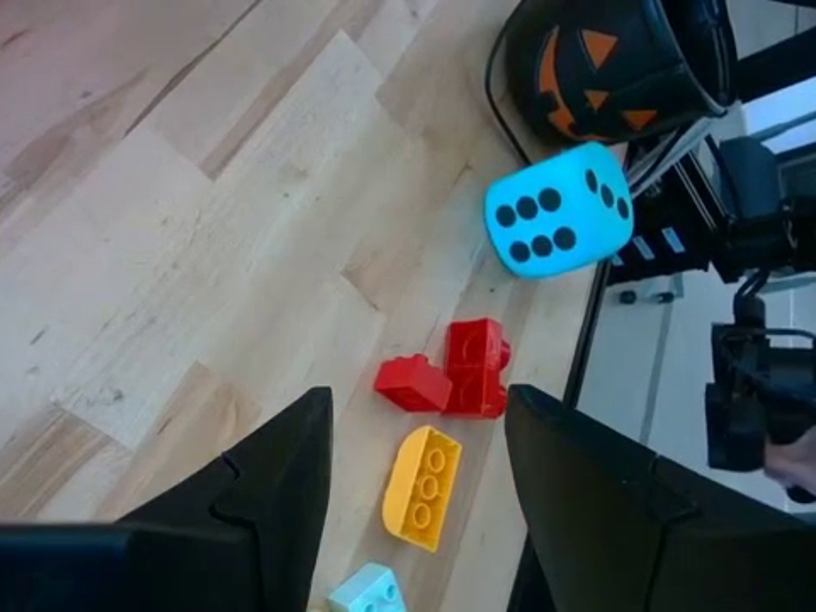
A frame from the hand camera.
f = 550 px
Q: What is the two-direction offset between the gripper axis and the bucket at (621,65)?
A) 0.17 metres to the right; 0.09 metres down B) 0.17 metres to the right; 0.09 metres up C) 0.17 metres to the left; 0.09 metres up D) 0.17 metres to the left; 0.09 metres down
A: B
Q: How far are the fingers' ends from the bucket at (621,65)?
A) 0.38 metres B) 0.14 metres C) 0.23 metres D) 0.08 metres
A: A
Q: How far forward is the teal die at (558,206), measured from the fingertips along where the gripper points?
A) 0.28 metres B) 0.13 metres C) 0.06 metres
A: A
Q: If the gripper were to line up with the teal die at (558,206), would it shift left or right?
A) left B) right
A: B
